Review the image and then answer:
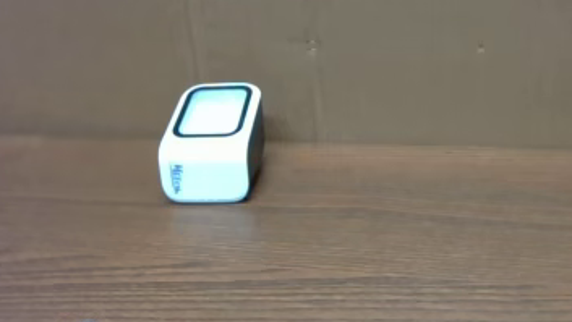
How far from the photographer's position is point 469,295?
378 millimetres

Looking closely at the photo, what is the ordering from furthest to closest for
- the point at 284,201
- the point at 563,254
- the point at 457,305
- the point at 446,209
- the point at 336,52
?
the point at 336,52, the point at 284,201, the point at 446,209, the point at 563,254, the point at 457,305

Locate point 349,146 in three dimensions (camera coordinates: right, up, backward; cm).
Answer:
(8.0, 1.8, -64.8)

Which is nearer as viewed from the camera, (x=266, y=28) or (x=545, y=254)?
(x=545, y=254)

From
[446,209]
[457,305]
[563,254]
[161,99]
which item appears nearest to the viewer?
[457,305]

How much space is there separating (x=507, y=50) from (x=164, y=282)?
16.74 inches

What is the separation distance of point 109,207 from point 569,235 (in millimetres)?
449

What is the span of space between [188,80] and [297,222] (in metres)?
0.287

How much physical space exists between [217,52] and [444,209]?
0.346 metres

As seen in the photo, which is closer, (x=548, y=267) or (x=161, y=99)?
(x=548, y=267)

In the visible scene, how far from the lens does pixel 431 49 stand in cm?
58.4

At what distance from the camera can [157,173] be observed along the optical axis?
2.084 ft

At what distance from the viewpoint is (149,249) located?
1.598 ft

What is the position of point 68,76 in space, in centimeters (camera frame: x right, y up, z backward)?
(-28.8, 11.3, -75.3)

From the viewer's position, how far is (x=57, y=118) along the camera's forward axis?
2.586ft

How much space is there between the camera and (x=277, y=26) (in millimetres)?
632

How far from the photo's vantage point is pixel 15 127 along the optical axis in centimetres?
81.7

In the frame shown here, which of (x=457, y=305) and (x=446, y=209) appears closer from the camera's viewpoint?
(x=457, y=305)

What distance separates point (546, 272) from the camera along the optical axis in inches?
15.31

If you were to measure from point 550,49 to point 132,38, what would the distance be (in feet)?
1.665

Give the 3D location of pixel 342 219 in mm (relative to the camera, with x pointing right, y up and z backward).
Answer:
(55, -56, -499)

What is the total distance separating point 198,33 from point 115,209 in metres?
0.240

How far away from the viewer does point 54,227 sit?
544 millimetres
